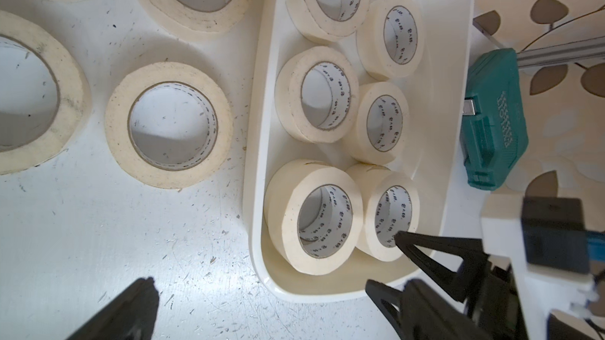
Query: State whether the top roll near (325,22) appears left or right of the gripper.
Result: Right.
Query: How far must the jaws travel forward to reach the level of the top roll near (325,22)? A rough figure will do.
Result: 28 centimetres.
